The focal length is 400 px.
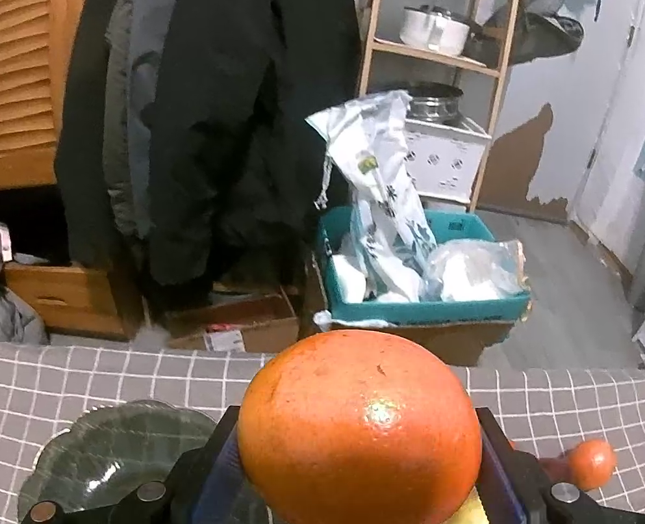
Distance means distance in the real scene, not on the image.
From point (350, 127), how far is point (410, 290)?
0.921ft

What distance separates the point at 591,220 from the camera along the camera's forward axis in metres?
1.665

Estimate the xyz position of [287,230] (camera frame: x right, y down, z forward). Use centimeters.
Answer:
(-6.2, -5.6, 70.3)

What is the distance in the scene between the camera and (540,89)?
1.436 metres

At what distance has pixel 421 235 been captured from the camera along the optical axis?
0.708m

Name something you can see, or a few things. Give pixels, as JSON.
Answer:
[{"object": "dark green glass dish", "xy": [125, 455]}]

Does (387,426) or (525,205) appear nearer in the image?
(387,426)

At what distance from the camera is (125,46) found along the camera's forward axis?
468 millimetres

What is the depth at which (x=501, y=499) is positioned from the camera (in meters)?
0.071

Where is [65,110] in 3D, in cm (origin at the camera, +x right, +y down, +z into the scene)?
(-42.2, -25.8, 52.3)

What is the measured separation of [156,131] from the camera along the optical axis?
20.14 inches

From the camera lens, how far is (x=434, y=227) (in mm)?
824

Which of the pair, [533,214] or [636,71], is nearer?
[636,71]

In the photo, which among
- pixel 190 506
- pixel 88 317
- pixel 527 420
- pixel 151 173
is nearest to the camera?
pixel 190 506

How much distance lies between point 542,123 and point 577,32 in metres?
0.981

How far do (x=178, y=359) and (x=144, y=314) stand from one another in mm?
597

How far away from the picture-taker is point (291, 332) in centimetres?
81.3

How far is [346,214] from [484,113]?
632mm
